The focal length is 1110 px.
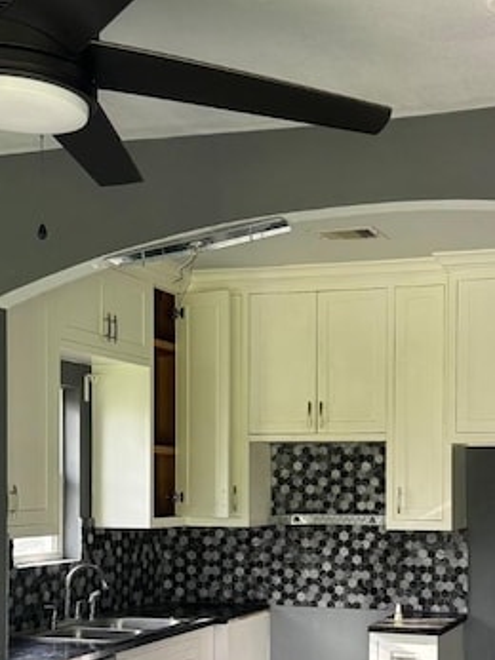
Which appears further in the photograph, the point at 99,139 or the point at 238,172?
the point at 238,172

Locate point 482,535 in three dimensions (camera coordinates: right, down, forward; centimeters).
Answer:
(118, 103, 543)

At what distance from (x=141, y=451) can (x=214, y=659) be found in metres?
1.06

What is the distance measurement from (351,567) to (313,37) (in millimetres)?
3531

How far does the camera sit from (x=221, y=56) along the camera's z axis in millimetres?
2975

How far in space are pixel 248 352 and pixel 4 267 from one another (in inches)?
82.6

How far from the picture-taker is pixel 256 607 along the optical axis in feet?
18.9

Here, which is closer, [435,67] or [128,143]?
[435,67]

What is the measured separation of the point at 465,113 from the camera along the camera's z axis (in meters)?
3.21

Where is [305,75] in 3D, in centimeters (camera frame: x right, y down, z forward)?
(16, -66, 306)

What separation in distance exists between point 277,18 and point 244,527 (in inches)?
143

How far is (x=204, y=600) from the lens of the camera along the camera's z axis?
599 cm

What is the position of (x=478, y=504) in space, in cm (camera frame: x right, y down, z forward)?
(116, 88, 547)

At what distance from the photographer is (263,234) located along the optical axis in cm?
339

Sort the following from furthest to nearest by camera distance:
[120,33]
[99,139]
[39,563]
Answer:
[39,563] → [120,33] → [99,139]

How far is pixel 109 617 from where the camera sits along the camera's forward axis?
5343 mm

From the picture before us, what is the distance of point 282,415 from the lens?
560cm

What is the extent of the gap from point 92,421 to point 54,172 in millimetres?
1987

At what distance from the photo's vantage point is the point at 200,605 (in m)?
5.84

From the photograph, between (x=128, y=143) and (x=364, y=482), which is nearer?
(x=128, y=143)

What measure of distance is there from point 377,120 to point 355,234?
8.65 ft

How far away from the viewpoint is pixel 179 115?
11.0ft

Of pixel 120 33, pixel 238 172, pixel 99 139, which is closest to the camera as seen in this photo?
pixel 99 139
